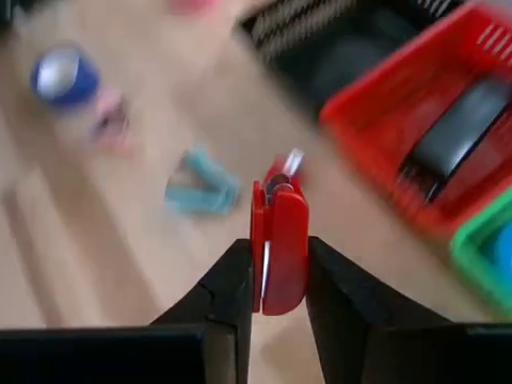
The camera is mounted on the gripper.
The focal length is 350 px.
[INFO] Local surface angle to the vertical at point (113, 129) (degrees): 88 degrees
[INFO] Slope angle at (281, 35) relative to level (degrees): 80 degrees
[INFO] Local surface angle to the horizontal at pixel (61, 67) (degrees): 11 degrees
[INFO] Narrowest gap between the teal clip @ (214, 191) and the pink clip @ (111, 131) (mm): 57 millimetres
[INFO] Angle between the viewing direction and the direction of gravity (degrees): 24 degrees
